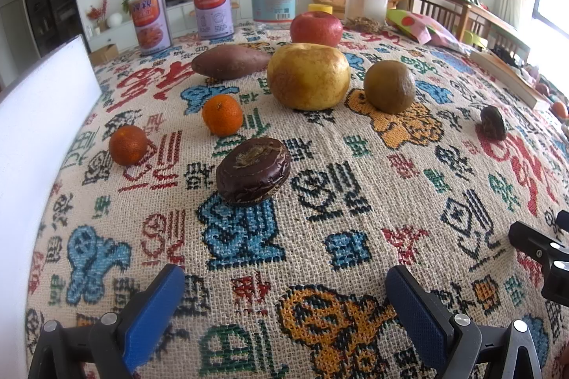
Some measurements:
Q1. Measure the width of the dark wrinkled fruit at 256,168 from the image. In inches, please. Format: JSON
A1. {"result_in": 1.7}

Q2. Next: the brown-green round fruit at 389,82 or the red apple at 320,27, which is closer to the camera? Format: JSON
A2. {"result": "brown-green round fruit"}

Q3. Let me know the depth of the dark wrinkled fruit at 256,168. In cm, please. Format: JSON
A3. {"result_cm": 11.9}

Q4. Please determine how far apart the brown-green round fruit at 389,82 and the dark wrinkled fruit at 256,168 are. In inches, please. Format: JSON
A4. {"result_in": 5.3}

